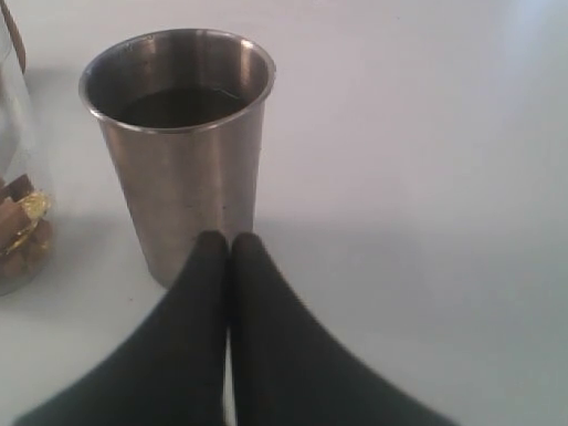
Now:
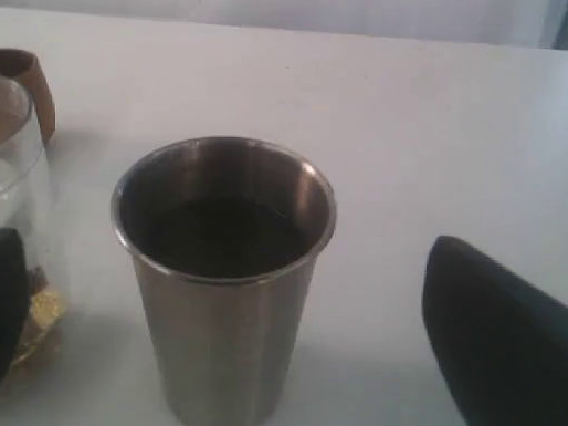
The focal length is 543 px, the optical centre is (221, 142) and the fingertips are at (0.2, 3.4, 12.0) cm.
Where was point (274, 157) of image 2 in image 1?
[218, 40]
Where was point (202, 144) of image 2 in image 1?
[158, 37]
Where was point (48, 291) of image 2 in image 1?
[34, 193]
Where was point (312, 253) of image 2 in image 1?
[254, 105]
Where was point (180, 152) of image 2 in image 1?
[139, 45]
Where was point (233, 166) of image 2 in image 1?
[186, 56]
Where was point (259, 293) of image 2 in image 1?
[211, 139]
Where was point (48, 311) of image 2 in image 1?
[36, 207]
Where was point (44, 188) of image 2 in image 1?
[21, 89]
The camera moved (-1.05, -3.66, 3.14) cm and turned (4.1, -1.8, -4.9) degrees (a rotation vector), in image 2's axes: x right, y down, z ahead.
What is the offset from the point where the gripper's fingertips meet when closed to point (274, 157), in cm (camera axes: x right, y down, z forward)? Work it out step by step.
Same point in image 1: (218, 40)
Lens distortion: small
With the camera's turn undone = (218, 40) rotated by (-4.1, 1.8, 4.9) degrees = (242, 81)
Disparity in y = 81 - 157 = -76 px
Pixels from centre = 81 - 142 = -61 px
Depth = (focal length * move down - pixels from centre * move ahead) / disparity = (543 * (-3.66) - (-61) * 3.14) / (-76) = (-1987.38 - (-191.54)) / (-76) = -1795.84 / (-76) = 23.6 cm
Right of the camera = (x - centre x) * depth / focal length = (274 - 221) * 23.6 / 543 = 2.3 cm
Down from the camera = (y - centre y) * depth / focal length = (157 - 142) * 23.6 / 543 = 0.7 cm
Offset = (right, down, depth) - fingertips = (2.3, 0.7, 23.6) - (0.2, 3.4, 12.0) = (2.1, -2.7, 11.6) cm
Between the fingers? no
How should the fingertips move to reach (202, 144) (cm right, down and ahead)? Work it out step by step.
Same point in image 1: (158, 37)
Lens distortion: small
With the camera's turn undone = (158, 37) rotated by (-4.1, 1.8, 4.9) degrees = (183, 73)
Disparity in y = 73 - 144 = -71 px
Pixels from centre = 73 - 142 = -69 px
Depth = (focal length * move down - pixels from centre * move ahead) / disparity = (543 * (-3.66) - (-69) * 3.14) / (-71) = (-1987.38 - (-216.66)) / (-71) = -1770.72 / (-71) = 24.9 cm
Right of the camera = (x - centre x) * depth / focal length = (202 - 221) * 24.9 / 543 = -0.9 cm
Down from the camera = (y - centre y) * depth / focal length = (144 - 142) * 24.9 / 543 = 0.1 cm
Offset = (right, down, depth) - fingertips = (-0.9, 0.1, 24.9) - (0.2, 3.4, 12.0) = (-1.1, -3.3, 12.9) cm
Between the fingers? no
